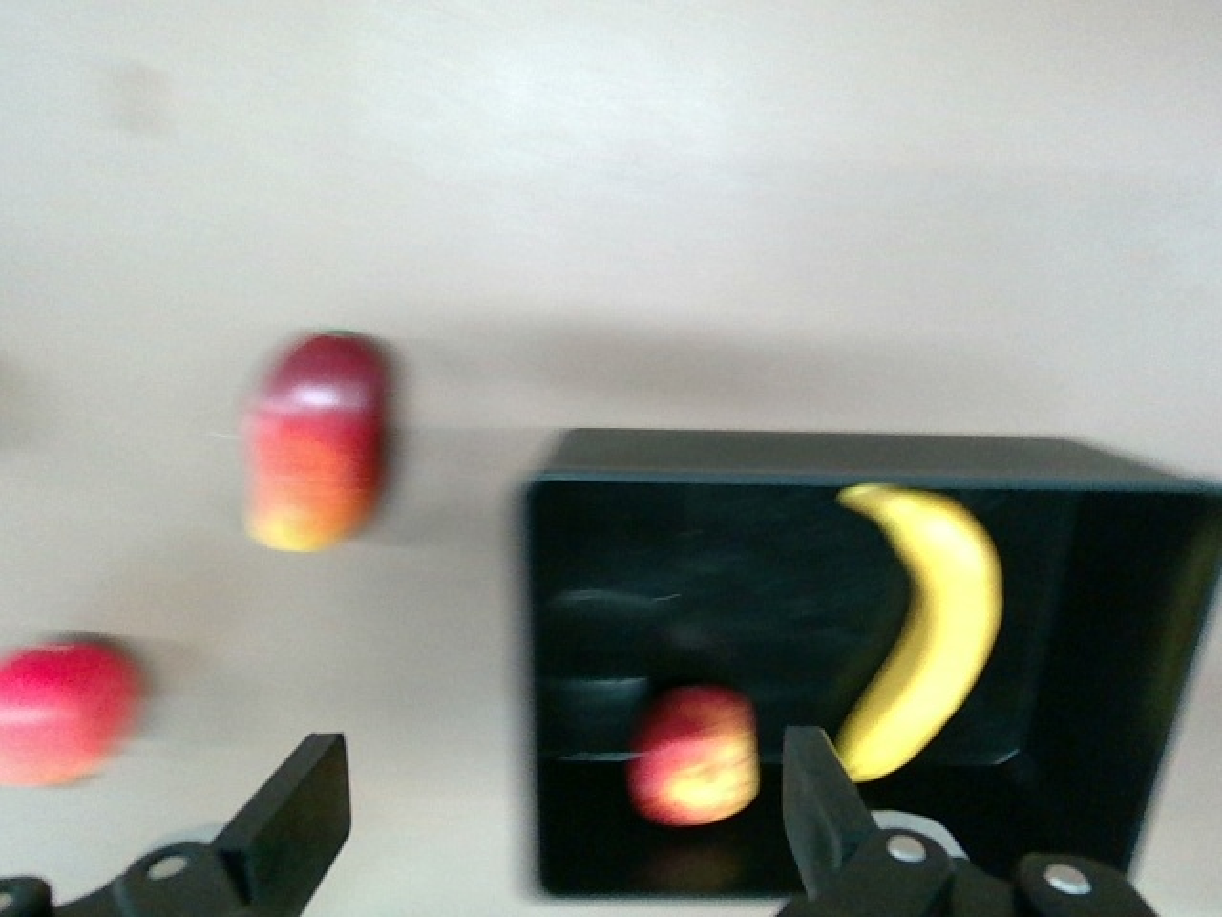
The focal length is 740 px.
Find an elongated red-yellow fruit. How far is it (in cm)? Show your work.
Pixel: (314, 442)
Edges: (310, 548), (321, 334)
Span in pixels = sqrt((321 - 310)**2 + (548 - 334)**2) = 214 px
Physical span ~ 11.1 cm
Depth = focal length * physical span / span in pixels = 740 * 11.1 / 214 = 38.4 cm
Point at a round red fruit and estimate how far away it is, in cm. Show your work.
Pixel: (67, 711)
Edges: (73, 640), (73, 782)
Span in pixels = 782 - 640 = 142 px
Physical span ~ 7.9 cm
Depth = focal length * physical span / span in pixels = 740 * 7.9 / 142 = 41.2 cm
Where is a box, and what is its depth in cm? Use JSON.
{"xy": [802, 455], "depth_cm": 36.4}
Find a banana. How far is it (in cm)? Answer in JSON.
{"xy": [928, 631], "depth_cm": 39.9}
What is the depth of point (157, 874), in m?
0.101
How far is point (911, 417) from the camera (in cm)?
41.1
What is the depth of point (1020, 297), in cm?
38.7
